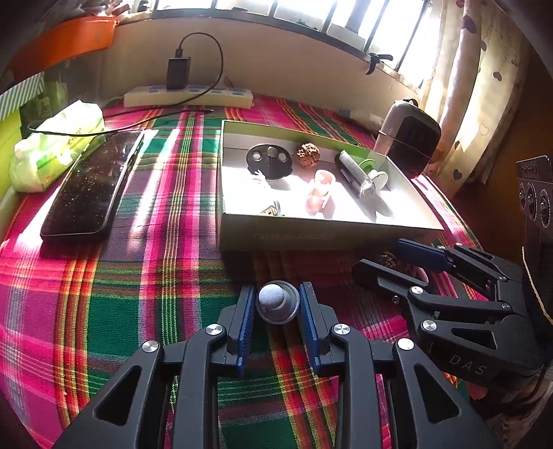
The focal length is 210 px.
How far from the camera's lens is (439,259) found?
0.422ft

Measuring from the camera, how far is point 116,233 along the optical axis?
126 millimetres

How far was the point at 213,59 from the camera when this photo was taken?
0.35 meters

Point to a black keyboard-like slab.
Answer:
[93,183]

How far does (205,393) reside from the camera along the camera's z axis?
0.05 metres

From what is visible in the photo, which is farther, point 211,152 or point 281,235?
point 211,152

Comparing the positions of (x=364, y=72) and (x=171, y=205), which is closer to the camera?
(x=171, y=205)

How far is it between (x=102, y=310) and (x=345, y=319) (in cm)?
16.0

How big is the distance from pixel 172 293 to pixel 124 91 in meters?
0.53

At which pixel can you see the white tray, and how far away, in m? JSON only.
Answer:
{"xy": [311, 235], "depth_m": 0.144}

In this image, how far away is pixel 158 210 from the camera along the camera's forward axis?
0.492ft

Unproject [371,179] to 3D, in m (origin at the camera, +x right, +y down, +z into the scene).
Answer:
(0.116, -0.067, 0.234)

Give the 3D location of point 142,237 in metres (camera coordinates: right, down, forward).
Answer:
(-0.096, 0.002, 0.131)

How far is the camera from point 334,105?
514 mm

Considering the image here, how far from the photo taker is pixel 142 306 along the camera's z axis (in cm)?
10.3

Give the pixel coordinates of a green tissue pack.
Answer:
(55, 145)

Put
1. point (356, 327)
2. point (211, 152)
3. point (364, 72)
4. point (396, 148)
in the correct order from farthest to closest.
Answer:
point (364, 72) → point (396, 148) → point (211, 152) → point (356, 327)

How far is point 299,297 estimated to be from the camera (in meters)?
0.11

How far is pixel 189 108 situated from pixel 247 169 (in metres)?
0.22

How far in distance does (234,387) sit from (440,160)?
2.118 feet
